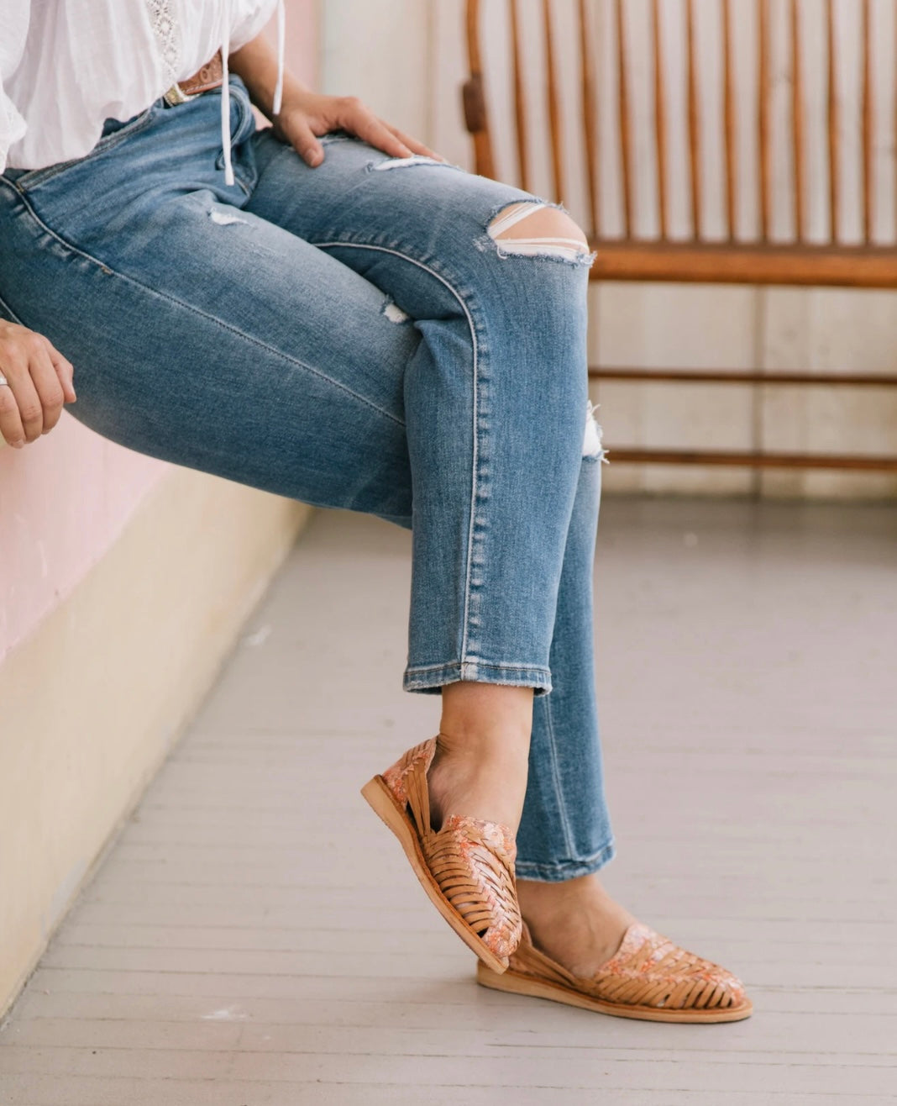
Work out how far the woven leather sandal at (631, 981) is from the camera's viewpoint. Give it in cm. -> 178.6cm
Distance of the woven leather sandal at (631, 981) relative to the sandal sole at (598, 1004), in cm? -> 3.9cm
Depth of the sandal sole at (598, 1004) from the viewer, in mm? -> 1802mm
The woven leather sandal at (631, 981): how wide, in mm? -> 82mm
